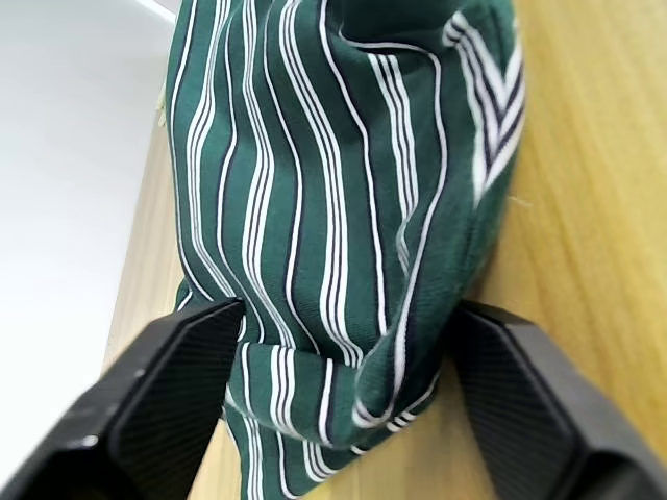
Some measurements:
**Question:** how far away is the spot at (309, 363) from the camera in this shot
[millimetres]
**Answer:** 119

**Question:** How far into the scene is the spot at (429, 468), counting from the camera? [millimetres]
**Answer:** 100

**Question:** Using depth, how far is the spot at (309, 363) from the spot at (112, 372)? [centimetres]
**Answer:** 7.0

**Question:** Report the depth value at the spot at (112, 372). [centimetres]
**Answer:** 5.8

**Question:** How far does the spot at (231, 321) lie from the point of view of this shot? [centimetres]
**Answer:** 8.9

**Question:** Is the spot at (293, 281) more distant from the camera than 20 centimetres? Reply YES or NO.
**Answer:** NO.

